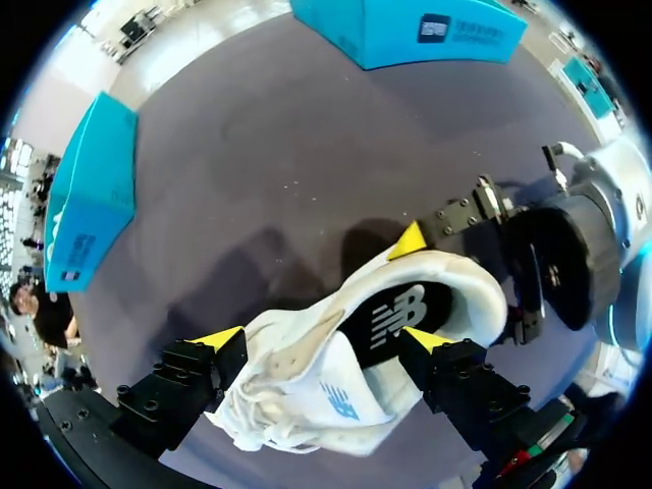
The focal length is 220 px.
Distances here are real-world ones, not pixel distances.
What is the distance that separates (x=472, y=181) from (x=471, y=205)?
0.097 m

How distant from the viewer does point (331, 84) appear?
0.218 m

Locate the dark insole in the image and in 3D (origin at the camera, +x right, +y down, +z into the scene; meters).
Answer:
[391,316], at (0.052, 0.052, 0.156)

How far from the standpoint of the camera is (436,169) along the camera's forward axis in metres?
0.195

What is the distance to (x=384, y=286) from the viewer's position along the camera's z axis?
0.117 meters

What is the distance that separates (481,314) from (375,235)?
4.99 inches

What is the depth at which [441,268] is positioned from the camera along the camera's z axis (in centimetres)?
10.2

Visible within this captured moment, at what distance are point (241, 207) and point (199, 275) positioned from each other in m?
0.095

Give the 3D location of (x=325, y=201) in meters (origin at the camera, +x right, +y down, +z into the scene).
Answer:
(0.001, -0.047, 0.208)

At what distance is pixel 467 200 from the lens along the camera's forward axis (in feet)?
0.405

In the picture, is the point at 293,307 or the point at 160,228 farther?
the point at 160,228

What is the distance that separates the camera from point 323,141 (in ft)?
0.697

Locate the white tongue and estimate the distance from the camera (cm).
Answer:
(306, 391), 10.0 cm

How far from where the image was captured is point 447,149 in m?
0.194

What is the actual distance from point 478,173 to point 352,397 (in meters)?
0.247

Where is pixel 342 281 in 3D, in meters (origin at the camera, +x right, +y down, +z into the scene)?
(0.017, 0.030, 0.201)

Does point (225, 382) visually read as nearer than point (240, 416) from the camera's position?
Yes

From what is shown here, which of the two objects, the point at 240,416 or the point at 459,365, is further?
the point at 240,416

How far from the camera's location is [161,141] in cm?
25.0
